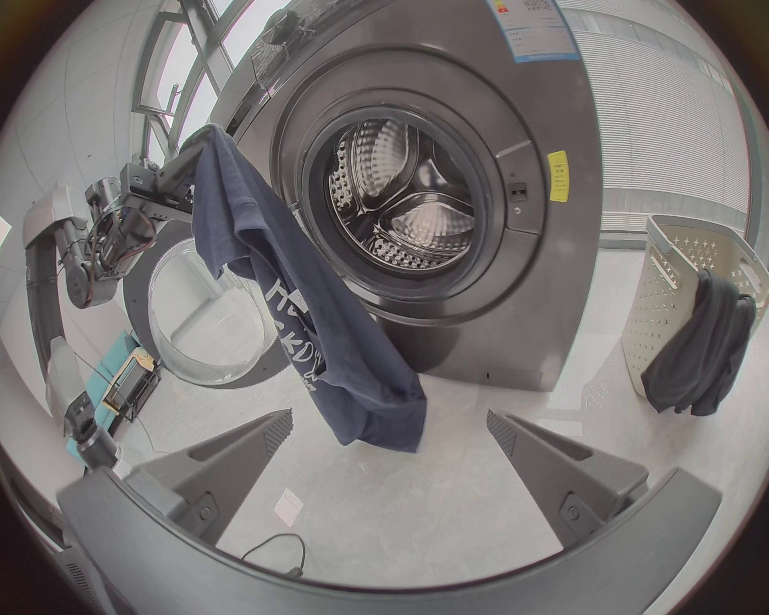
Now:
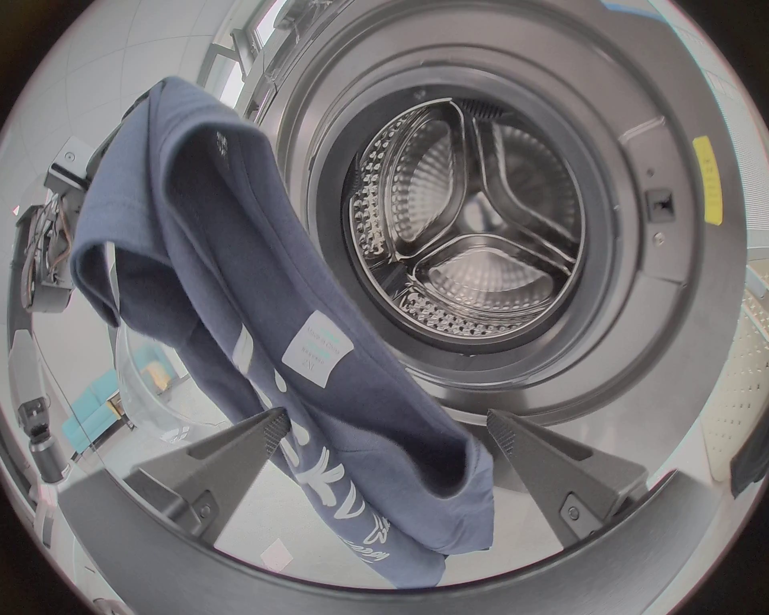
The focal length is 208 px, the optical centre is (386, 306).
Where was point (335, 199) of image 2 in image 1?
[319, 178]
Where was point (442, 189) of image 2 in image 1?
[400, 154]
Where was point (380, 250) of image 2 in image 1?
[349, 204]
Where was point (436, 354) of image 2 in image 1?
[397, 281]
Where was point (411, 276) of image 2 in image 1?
[377, 226]
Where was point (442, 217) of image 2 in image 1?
[400, 177]
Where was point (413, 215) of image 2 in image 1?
[376, 172]
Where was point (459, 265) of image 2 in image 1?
[416, 215]
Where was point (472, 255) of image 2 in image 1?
[426, 207]
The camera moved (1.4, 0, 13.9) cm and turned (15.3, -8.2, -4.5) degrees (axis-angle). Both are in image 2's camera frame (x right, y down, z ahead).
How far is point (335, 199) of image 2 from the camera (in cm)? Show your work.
In image 1: (319, 178)
Lens distortion: too large to triangulate
Depth by eye ≈ 25.5 cm
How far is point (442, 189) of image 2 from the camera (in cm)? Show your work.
In image 1: (400, 154)
Lens distortion: too large to triangulate
Depth by eye ≈ 39.8 cm
